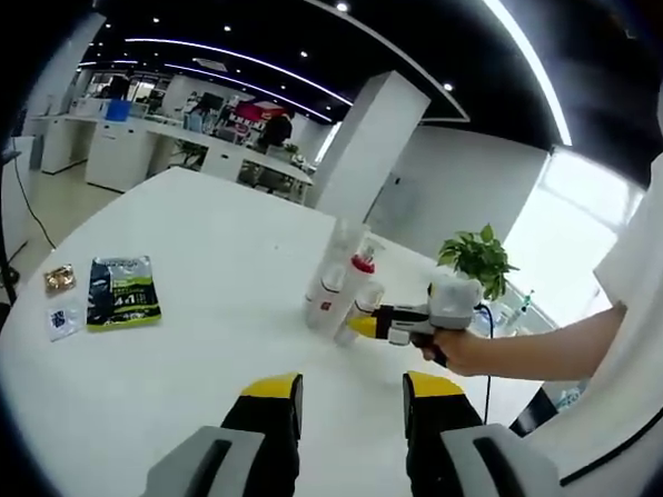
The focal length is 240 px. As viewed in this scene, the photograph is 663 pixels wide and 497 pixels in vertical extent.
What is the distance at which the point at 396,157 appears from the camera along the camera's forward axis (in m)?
2.84

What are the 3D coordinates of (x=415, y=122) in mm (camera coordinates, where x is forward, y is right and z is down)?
(2654, 1067, -1691)

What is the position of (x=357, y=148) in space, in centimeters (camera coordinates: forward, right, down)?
(266.4, 29.8, -122.0)

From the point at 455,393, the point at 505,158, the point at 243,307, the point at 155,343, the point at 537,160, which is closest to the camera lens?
the point at 455,393

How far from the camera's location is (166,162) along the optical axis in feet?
8.36

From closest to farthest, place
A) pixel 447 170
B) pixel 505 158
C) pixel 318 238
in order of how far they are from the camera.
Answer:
pixel 318 238, pixel 505 158, pixel 447 170

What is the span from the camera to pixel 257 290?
0.40 meters

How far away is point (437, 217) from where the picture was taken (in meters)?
2.91

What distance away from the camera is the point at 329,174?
2.81 m

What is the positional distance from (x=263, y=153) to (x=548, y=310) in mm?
4178

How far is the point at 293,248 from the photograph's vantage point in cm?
64.1

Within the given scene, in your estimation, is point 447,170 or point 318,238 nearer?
point 318,238

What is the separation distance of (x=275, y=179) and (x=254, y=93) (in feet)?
12.09

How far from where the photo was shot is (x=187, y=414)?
153 millimetres

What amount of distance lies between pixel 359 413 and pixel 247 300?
24.3 cm

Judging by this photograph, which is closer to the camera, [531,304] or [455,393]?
[455,393]

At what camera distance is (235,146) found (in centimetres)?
275.2

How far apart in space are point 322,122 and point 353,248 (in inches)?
231.60

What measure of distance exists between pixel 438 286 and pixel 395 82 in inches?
118.87

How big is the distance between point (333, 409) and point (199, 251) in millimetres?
369

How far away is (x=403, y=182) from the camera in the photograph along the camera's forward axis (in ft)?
11.76

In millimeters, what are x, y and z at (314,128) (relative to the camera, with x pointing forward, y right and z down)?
(5314, -471, -2996)

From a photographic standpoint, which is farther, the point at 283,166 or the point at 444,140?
the point at 444,140
